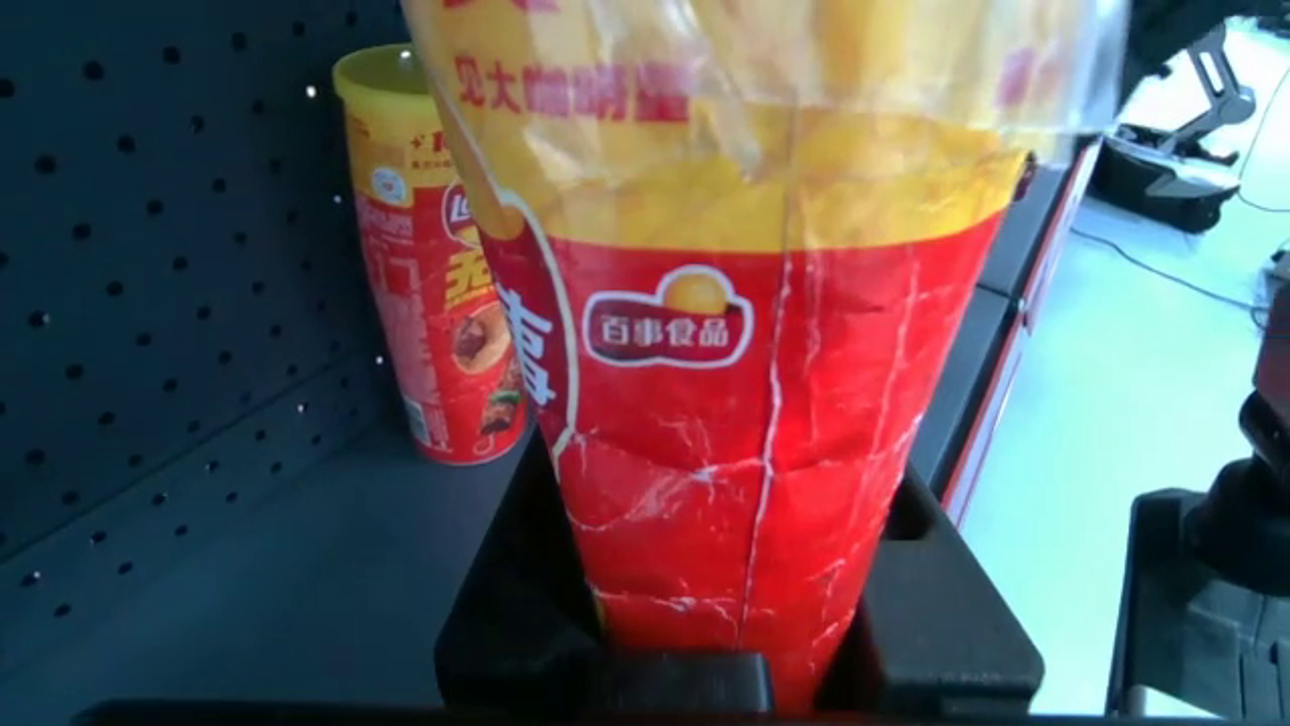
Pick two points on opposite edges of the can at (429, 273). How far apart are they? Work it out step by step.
Real size ≈ 20.5 cm
Edge pixels: (366, 51), (482, 460)
Size in the image = √((482 - 366)² + (460 - 51)²) = 425 px
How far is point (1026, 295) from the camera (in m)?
0.579
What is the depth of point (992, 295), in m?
0.570
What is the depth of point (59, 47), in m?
0.201
